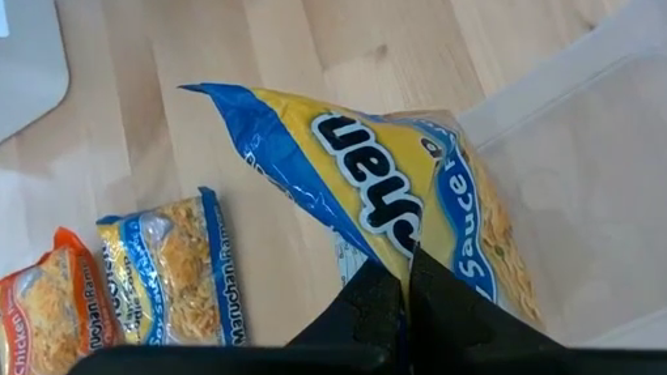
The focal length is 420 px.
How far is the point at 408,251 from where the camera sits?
91 millimetres

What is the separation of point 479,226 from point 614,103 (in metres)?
0.15

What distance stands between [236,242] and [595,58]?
25.7 centimetres

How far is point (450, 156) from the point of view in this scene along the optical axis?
0.401 ft

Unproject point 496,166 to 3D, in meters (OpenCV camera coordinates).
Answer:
(0.094, -0.012, 0.240)

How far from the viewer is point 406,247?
0.299 feet

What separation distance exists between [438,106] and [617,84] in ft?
0.32

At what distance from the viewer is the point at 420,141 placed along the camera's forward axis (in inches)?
4.50

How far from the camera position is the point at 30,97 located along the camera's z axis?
1.250 ft

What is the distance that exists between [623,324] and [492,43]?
0.17 m

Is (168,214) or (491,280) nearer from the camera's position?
(491,280)

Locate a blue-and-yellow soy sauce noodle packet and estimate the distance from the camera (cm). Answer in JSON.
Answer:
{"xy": [382, 200], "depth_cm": 9.5}

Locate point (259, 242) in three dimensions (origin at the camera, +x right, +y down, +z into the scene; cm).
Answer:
(-5.2, 3.9, 30.4)

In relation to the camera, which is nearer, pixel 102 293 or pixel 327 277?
pixel 327 277

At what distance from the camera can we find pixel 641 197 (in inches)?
8.25

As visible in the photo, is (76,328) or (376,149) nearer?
(376,149)

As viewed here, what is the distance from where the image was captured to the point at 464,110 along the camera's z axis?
249 mm

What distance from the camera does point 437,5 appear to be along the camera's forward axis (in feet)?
0.86
